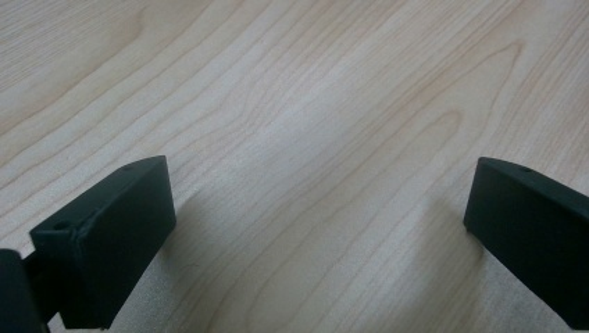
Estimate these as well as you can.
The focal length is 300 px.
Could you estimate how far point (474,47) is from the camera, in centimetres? 11.9
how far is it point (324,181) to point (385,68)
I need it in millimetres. 52
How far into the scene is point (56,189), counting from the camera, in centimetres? 9.1
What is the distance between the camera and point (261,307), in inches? 3.1
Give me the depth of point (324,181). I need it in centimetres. 9.4
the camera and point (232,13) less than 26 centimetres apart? Yes.
